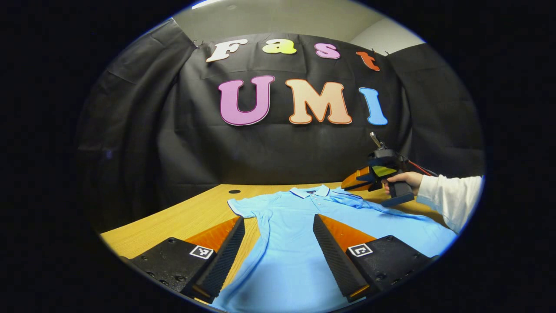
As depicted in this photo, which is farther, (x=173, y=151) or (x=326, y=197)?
(x=173, y=151)

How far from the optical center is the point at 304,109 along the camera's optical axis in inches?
24.86

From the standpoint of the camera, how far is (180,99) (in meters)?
0.626

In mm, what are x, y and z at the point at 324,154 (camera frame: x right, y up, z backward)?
(231, 34, -653)

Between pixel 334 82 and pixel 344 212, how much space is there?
29.04 inches

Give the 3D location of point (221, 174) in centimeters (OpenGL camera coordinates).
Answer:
(-30.0, -9.0, -69.7)

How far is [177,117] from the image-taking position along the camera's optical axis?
63.0 cm

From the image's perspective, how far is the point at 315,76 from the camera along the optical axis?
619 millimetres

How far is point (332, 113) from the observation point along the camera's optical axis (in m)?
0.627

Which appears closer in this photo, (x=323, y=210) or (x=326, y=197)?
(x=323, y=210)

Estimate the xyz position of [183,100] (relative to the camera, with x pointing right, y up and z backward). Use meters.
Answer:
(-0.568, 0.410, -0.630)

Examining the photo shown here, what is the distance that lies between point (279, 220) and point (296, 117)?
0.526m

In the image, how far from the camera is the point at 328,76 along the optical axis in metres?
0.619

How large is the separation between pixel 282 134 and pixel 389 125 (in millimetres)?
674

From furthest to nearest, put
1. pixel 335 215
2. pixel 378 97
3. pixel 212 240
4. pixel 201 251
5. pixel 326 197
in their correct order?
pixel 378 97
pixel 326 197
pixel 335 215
pixel 212 240
pixel 201 251

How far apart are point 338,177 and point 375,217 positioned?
43.9 centimetres

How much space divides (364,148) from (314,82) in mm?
479

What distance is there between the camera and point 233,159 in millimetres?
681

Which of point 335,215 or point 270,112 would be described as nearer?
point 335,215

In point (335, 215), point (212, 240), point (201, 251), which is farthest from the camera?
point (335, 215)

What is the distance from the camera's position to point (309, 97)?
0.625m

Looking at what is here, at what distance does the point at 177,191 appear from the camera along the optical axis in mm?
636

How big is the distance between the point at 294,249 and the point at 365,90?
93.3cm
